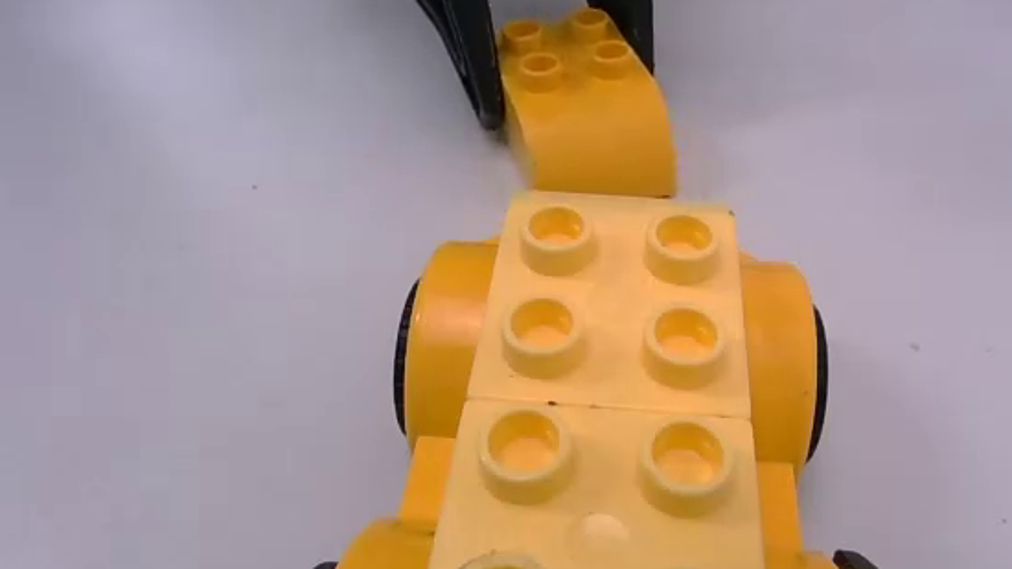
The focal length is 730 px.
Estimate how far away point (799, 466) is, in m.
0.096
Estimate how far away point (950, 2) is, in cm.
21.1
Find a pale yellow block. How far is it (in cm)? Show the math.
Location: (595, 271)
Edges: (489, 293), (742, 311)
Apparent size = √((742 - 489)² + (311 - 293)²) = 254 px
Physical size ≈ 3.0 cm
Distance = focal length · physical size / apparent size = 730 · 3.0 / 254 = 8.6 cm
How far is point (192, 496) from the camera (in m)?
0.114
